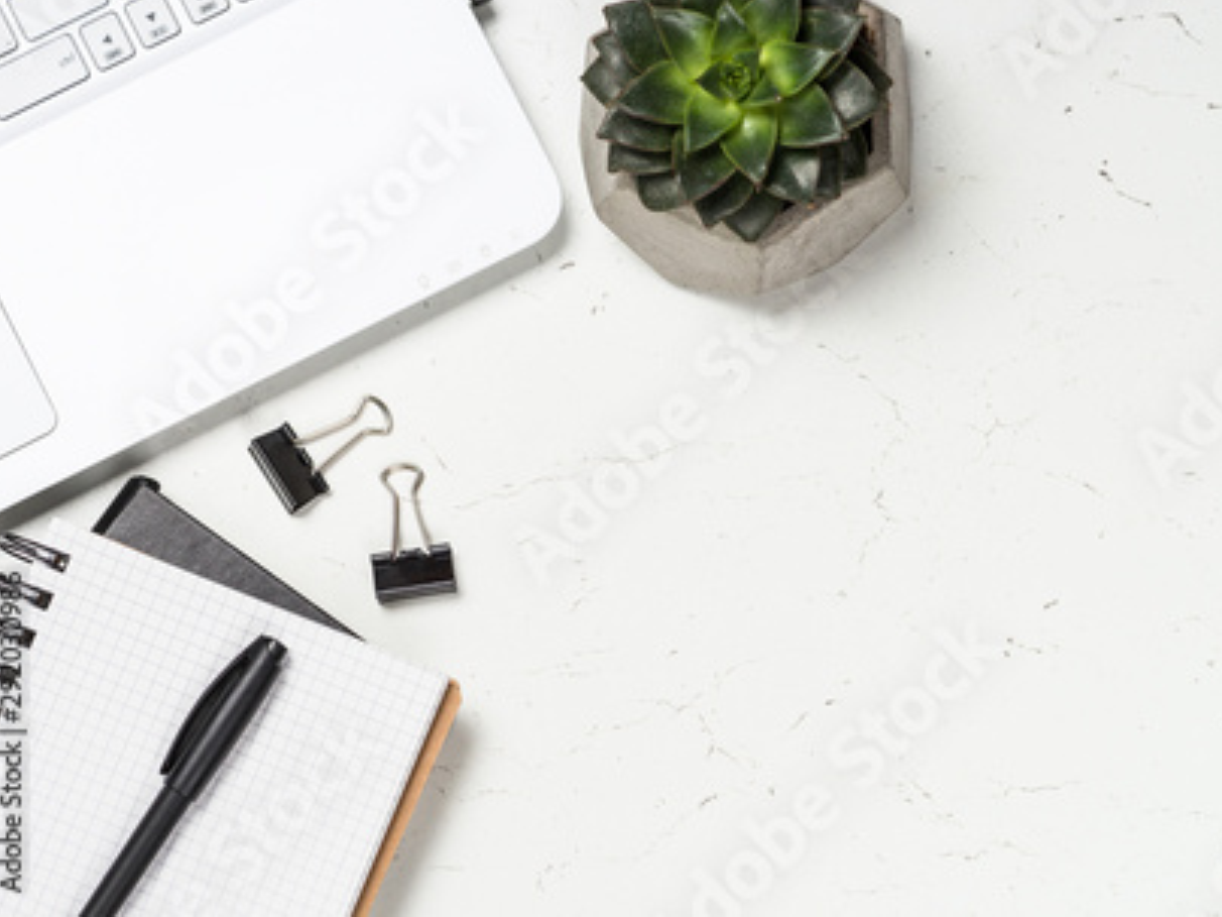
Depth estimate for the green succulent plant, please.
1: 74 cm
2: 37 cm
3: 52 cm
1: 74 cm
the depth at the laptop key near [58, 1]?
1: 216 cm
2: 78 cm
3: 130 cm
2: 78 cm
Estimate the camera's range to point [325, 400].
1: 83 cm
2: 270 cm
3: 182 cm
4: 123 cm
1: 83 cm
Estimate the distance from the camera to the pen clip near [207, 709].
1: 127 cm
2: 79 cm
2: 79 cm
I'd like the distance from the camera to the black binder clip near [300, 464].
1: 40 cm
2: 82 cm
2: 82 cm
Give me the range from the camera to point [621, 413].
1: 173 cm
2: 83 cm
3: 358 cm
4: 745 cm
2: 83 cm
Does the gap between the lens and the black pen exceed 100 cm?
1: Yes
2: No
2: No
